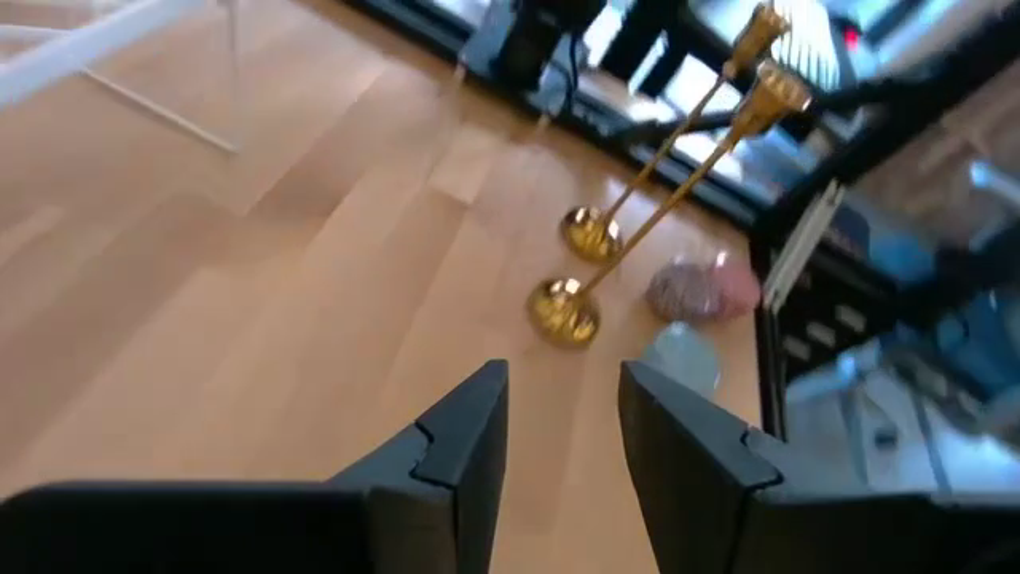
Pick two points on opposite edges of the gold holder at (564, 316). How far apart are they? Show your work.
True span ≈ 24.9 cm
Opposite edges: (543, 334), (797, 80)
Span in pixels = sqrt((797 - 543)^2 + (334 - 80)^2) = 359 px
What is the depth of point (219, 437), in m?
0.288
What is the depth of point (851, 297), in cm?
67.0
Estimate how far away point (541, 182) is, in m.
0.537
